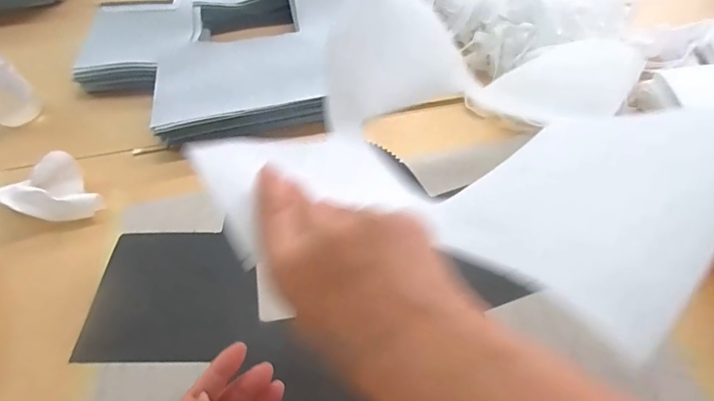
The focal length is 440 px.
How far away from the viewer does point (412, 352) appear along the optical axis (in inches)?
7.13

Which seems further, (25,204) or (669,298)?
(25,204)

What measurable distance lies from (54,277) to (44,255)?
0.035m

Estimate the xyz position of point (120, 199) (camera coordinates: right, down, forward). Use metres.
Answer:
(-0.297, -0.002, 0.539)

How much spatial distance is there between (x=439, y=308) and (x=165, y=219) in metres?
0.424

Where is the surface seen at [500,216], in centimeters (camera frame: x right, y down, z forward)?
(10.8, 1.2, 33.9)

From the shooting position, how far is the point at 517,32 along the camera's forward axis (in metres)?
0.608

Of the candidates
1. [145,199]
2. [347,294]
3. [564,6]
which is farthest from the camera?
[564,6]

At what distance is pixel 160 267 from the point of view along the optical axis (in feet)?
1.575

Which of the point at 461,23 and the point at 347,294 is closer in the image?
the point at 347,294

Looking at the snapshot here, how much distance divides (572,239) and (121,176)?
1.714 feet

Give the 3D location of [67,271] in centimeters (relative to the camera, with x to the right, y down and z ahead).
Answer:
(-31.4, 7.6, 46.4)

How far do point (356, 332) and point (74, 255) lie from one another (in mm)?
435

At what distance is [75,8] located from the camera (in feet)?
2.756

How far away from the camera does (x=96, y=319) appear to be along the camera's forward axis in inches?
17.42

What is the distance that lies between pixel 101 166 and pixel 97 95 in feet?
0.557

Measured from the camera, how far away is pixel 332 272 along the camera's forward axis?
18.4 cm

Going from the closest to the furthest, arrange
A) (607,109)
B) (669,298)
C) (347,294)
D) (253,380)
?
(347,294) < (669,298) < (253,380) < (607,109)

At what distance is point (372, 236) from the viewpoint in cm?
19.2

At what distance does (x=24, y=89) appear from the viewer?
60.9 centimetres

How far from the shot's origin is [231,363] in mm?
324

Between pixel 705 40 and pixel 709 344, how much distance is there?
17.90 inches

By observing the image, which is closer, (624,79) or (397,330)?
(397,330)
